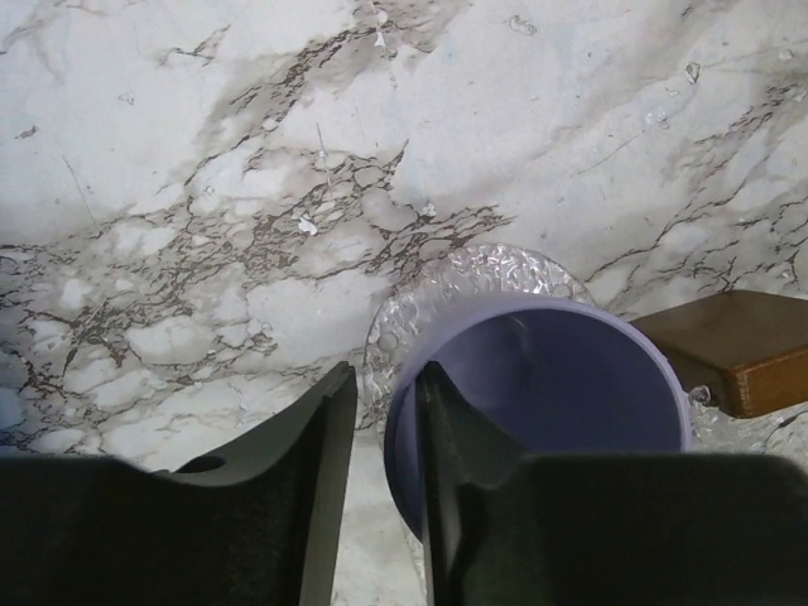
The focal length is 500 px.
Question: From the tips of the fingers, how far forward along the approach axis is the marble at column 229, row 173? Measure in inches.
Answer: 4.2 inches

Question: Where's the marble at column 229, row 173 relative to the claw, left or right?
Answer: Left

